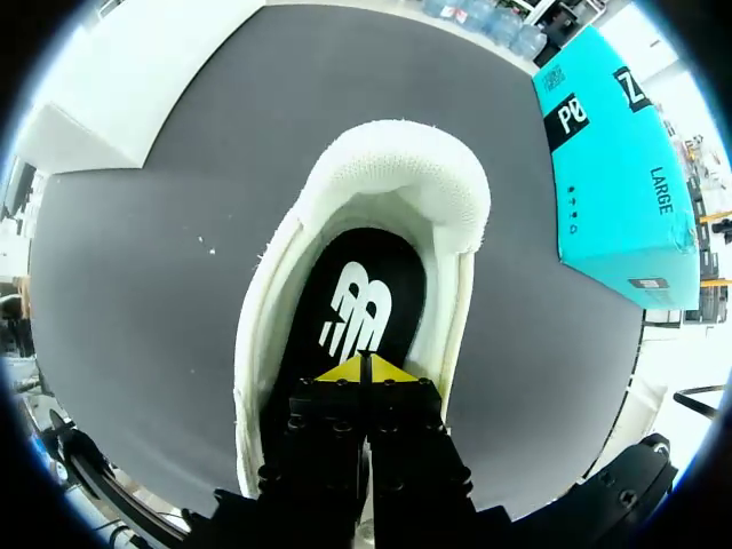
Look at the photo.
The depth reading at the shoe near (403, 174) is 0.05 meters.
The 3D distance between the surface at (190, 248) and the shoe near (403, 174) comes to 0.16 meters.
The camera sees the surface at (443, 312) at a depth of 0.08 meters.
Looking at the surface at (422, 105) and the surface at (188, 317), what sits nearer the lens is the surface at (188, 317).
